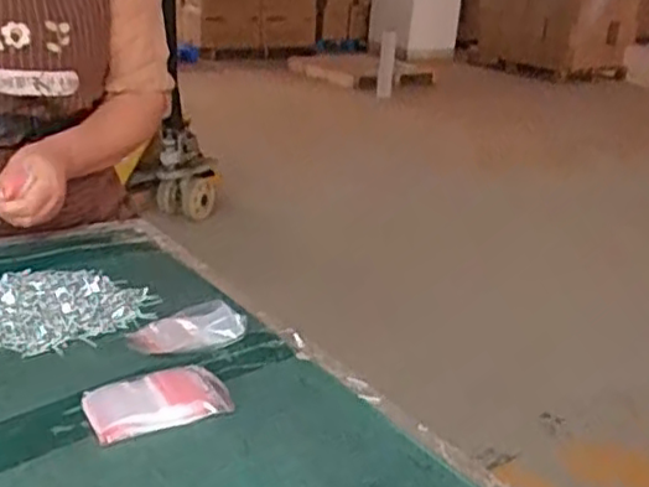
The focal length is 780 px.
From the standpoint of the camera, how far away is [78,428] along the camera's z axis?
2.037ft

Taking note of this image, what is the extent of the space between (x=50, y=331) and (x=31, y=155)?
10.81 inches

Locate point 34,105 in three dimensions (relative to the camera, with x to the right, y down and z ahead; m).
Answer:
(-0.399, -0.189, 1.064)

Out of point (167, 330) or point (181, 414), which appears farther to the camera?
point (167, 330)

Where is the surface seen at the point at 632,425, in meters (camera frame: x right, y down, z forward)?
(0.781, 0.462, 1.970)

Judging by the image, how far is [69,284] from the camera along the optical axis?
828mm

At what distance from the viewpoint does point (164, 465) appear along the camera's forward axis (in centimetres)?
58.9

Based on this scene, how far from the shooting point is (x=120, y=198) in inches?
48.00

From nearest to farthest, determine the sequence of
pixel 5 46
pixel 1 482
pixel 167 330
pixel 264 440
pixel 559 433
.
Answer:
pixel 1 482 → pixel 264 440 → pixel 167 330 → pixel 5 46 → pixel 559 433

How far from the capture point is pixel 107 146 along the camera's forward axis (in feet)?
3.585

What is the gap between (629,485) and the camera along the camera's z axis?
1.811 meters

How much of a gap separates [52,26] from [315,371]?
57.5 centimetres

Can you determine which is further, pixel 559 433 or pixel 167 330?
pixel 559 433

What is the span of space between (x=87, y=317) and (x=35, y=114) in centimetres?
41.0

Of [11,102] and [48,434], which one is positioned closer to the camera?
[48,434]

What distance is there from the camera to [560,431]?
2066 mm

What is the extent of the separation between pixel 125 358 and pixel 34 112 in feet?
1.625

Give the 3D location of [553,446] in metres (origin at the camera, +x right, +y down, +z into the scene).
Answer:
(0.590, 0.525, 2.003)

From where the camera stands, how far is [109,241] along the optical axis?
3.288ft

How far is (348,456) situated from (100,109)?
2.217 feet

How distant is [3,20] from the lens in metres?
0.963

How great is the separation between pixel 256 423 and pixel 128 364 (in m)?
0.147

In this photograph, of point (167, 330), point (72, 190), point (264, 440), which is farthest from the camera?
point (72, 190)
